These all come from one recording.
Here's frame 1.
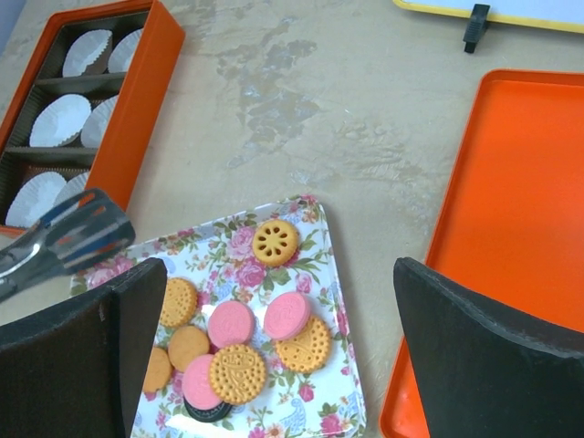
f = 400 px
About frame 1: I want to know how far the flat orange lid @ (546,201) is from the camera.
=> 31.1 centimeters
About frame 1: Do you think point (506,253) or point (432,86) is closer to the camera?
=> Point (506,253)
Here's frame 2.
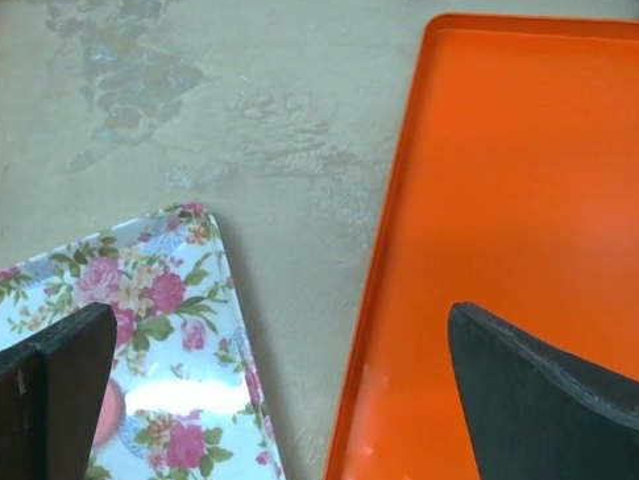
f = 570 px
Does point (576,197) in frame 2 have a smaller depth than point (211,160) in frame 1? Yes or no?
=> Yes
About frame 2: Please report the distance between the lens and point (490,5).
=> 37.7 centimeters
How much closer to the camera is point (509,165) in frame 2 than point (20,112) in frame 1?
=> 18.3 centimeters
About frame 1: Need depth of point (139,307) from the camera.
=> 12.0 centimeters
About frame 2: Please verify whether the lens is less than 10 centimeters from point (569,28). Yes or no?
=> No
